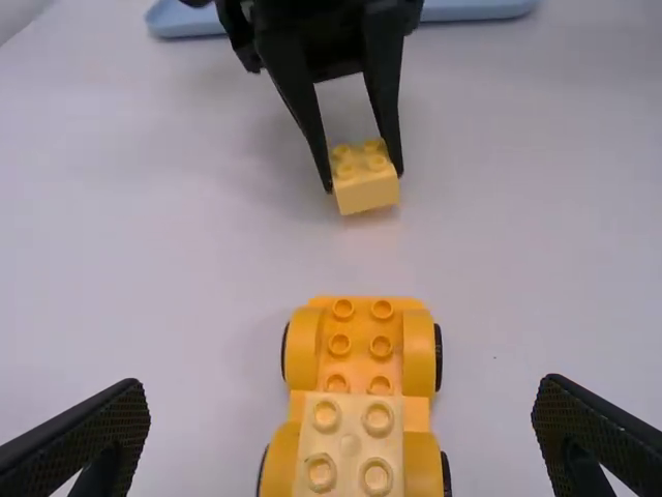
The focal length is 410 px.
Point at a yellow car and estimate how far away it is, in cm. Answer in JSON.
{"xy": [362, 359], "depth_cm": 15.5}
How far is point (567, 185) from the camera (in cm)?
22.8
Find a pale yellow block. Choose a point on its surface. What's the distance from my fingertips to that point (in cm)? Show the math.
Where the fingertips would meet: pixel (341, 399), depth ≈ 9.5 cm
Pale yellow block: pixel (350, 439), depth ≈ 12.1 cm
Ahead = object depth - fingertip depth = 12.1 - 9.5 = 2.6 cm
Right of the fingertips ≈ 0.3 cm
Down from the fingertips ≈ 2.2 cm
Total distance = √(ahead² + right² + down²) = √(2.6² + 0.3² + 2.2²) = 3.4 cm
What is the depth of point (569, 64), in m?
0.30
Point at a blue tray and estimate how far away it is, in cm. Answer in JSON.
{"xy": [171, 20], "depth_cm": 41.5}
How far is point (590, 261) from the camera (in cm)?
19.7
